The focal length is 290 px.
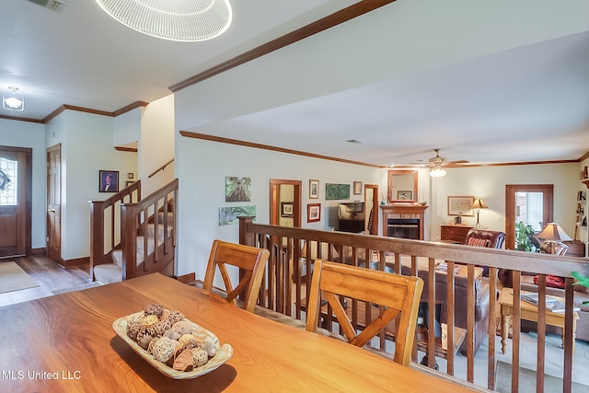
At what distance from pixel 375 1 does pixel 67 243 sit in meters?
5.50

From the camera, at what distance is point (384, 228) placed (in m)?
8.27

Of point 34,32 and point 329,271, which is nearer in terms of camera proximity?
point 329,271

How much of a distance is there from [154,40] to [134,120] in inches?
97.0

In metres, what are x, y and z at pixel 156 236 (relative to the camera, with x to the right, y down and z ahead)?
(-1.69, 0.49, 3.61)

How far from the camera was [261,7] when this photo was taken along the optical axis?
218 cm

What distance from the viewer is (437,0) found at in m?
1.79

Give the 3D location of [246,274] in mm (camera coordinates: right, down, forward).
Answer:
(-250, 404, 1520)

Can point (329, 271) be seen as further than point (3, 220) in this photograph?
No

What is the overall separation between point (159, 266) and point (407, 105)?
3377 millimetres

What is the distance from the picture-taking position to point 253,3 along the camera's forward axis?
213cm

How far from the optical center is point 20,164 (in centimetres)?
552

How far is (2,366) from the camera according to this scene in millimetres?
886

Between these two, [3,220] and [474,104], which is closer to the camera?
[474,104]

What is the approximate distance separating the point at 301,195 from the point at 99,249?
11.0 feet

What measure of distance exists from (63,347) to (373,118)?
286 cm

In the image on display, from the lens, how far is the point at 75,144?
4.82m

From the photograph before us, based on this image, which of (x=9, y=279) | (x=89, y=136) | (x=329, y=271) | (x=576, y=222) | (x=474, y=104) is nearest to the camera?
(x=329, y=271)

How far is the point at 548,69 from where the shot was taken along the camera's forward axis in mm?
1839

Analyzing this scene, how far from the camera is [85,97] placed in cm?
432

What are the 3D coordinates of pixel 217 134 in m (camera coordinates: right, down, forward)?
(-1.06, -0.85, 4.04)

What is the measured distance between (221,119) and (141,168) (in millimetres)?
2144

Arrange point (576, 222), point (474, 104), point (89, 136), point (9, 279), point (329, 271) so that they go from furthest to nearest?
1. point (576, 222)
2. point (89, 136)
3. point (9, 279)
4. point (474, 104)
5. point (329, 271)
